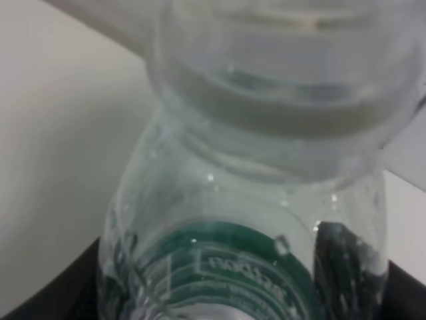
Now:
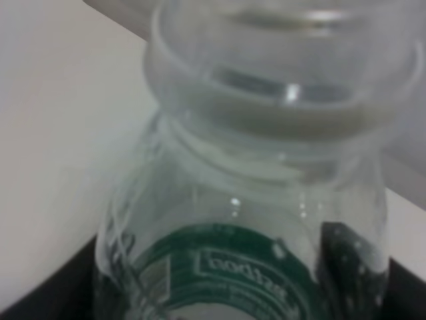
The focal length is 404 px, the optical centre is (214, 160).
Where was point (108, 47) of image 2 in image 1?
out of view
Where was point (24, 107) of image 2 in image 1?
out of view
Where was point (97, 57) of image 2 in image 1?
out of view
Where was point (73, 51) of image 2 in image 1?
out of view
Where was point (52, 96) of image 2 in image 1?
out of view
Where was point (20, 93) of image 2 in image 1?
out of view
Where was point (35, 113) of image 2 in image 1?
out of view
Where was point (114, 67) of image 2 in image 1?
out of view
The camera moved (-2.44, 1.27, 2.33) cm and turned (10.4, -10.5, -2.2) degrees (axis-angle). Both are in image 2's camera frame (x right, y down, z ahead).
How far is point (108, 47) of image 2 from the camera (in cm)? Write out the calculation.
Same point in image 1: out of view, so can't triangulate
Depth by eye: about 26.5 cm
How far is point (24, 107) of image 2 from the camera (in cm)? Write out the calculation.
Same point in image 1: out of view, so can't triangulate
Depth by eye: about 22.1 cm
